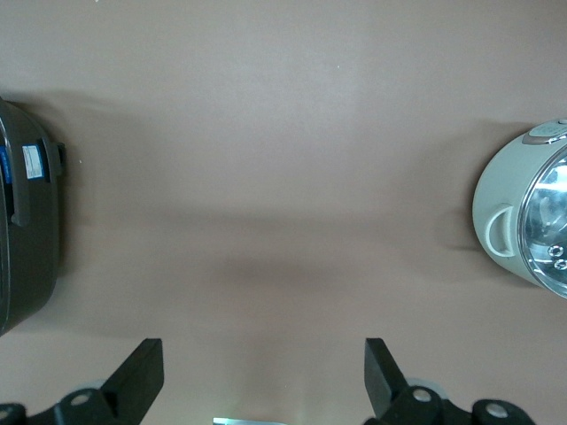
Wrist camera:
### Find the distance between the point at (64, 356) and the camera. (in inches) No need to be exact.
24 inches

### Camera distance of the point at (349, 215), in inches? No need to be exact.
22 inches

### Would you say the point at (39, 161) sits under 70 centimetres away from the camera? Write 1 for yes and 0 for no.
1

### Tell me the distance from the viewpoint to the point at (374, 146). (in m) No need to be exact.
0.55 metres

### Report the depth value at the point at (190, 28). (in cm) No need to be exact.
51 centimetres

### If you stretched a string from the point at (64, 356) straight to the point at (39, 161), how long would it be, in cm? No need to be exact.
38 centimetres

